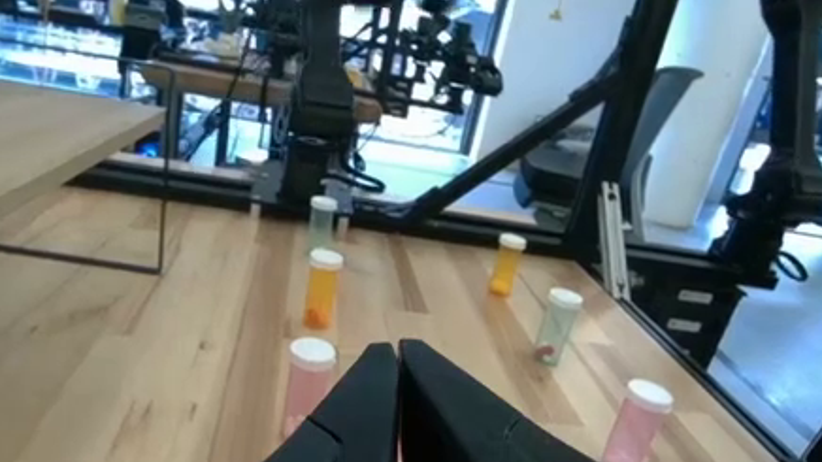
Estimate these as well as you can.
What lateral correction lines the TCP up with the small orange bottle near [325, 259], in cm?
left: 2.2
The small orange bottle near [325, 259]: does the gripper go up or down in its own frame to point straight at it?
down
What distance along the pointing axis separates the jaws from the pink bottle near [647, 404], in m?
0.218
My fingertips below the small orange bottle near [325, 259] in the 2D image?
yes
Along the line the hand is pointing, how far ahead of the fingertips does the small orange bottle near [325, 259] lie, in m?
0.365
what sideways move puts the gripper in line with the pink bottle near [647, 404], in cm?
right: 17.5
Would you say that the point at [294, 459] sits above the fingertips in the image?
no
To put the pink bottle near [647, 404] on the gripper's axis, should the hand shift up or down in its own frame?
down
